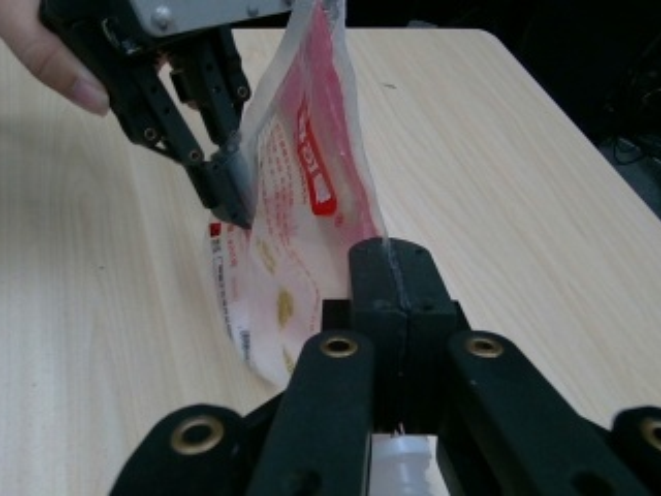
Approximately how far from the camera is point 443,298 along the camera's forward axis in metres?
0.08

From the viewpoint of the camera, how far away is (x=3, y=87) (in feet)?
1.23

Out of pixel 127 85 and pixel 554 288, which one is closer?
pixel 127 85

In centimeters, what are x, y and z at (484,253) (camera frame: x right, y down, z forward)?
(13.2, 0.4, 38.1)

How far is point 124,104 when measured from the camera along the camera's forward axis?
202 mm

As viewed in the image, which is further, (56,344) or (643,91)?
(643,91)

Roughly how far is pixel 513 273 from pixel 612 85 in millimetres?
1301

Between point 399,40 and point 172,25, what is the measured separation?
0.45 meters

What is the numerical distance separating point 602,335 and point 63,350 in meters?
0.39

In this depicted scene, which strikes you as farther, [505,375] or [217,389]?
[217,389]

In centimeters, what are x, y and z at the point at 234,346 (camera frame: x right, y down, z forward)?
(-6.1, 6.2, 28.7)

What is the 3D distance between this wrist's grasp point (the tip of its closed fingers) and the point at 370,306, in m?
0.03

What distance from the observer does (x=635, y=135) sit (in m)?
1.65

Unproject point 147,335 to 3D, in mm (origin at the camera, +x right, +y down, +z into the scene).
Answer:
(-114, 55, 285)

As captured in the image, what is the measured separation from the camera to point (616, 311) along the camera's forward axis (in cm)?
37.6

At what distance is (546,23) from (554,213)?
3.857 ft

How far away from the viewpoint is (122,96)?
0.657 ft

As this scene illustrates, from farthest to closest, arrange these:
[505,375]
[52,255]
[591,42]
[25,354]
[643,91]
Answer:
1. [643,91]
2. [591,42]
3. [52,255]
4. [25,354]
5. [505,375]

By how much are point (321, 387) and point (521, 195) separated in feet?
1.39

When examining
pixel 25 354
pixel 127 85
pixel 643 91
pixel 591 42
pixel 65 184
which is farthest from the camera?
pixel 643 91

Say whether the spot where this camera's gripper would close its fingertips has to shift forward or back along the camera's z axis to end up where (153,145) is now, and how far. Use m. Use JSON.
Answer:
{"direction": "forward", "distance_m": 0.105}

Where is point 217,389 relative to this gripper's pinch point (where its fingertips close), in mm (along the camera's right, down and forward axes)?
(-81, 80, 163)

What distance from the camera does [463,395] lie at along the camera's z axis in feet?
0.21

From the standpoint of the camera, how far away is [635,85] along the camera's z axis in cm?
149.9

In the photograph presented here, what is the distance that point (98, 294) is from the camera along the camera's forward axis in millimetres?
293

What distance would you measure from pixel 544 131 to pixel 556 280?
0.21 metres

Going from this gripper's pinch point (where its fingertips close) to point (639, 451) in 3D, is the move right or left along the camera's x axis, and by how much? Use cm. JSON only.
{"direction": "right", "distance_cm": 2.4}
